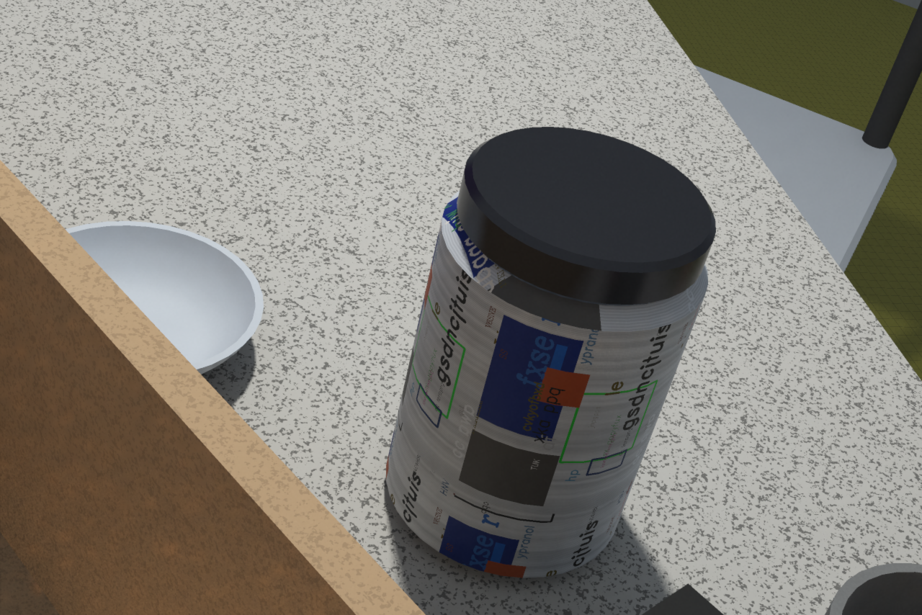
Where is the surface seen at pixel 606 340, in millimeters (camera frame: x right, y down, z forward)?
(40, 9, 368)

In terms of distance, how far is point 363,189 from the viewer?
0.604 m

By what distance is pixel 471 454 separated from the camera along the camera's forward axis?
40.0 centimetres

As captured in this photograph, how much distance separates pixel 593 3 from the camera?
0.831 meters

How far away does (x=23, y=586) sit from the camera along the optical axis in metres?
0.386

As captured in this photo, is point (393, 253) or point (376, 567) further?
point (393, 253)

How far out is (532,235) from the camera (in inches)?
14.15

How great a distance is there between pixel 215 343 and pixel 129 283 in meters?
0.048

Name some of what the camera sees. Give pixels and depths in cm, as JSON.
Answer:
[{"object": "jar", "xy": [545, 348], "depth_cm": 37.0}]

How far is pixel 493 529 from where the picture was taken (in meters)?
0.413

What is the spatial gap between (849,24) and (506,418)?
274.7cm

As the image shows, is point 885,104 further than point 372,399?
Yes

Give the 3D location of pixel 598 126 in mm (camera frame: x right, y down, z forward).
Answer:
(73, -96, 700)

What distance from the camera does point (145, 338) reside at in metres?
0.304

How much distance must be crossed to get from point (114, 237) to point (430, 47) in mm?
282

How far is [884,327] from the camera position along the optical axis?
1.959m

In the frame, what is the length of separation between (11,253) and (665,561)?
24.2 centimetres

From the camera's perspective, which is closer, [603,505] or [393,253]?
[603,505]
